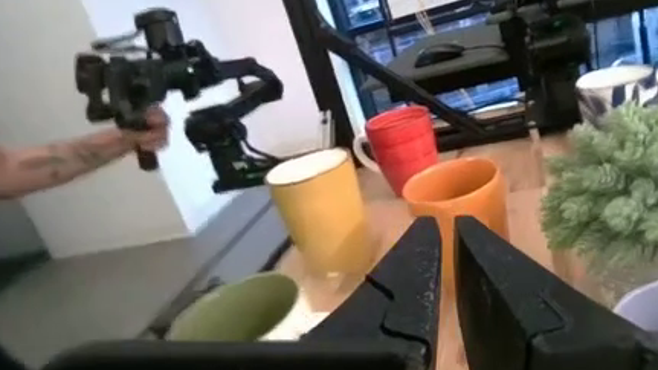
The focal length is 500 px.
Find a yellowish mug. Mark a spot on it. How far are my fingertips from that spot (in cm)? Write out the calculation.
Where the fingertips would meet: at (446, 235), depth ~ 10.9 cm
Yellowish mug: at (310, 181), depth ~ 48.1 cm
Forward = object depth - fingertip depth = 48.1 - 10.9 = 37.2 cm
Right of the fingertips ~ -9.6 cm
Down from the fingertips ~ 1.1 cm
Total distance = sqrt(forward**2 + right**2 + down**2) = sqrt(37.2**2 + (-9.6)**2 + 1.1**2) = 38.4 cm
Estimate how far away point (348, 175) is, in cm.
50.6
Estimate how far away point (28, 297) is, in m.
2.88
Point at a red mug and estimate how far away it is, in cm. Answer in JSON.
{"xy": [399, 135], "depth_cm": 62.5}
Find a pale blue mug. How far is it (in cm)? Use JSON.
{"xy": [612, 86], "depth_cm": 51.6}
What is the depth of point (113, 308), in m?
2.46
